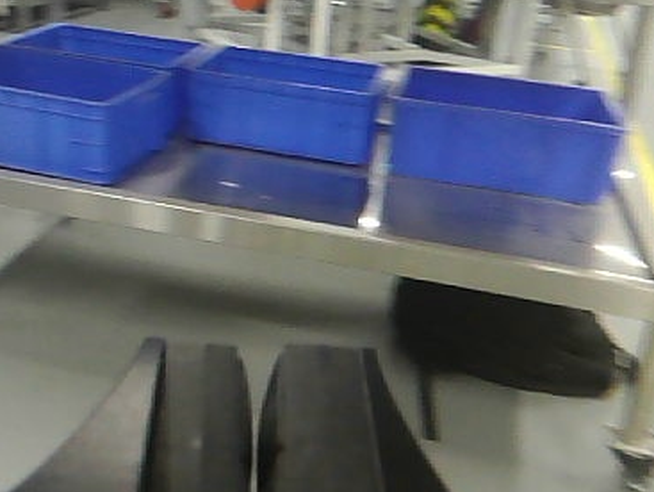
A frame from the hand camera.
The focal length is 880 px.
(1) How far is the wheeled steel rack located at (218, 230) from me, looking through this camera?
Solution: 1.54 metres.
(2) What's the depth of the surface at (604, 485) in this frame?
Solution: 1.61 metres.
(3) How far from the camera would you say the surface at (98, 150) is?
Solution: 1.58 metres.
(4) What's the depth to the surface at (193, 346)?
Solution: 0.12 metres.
(5) what depth is the surface at (473, 163) at
Solution: 1.82 metres.
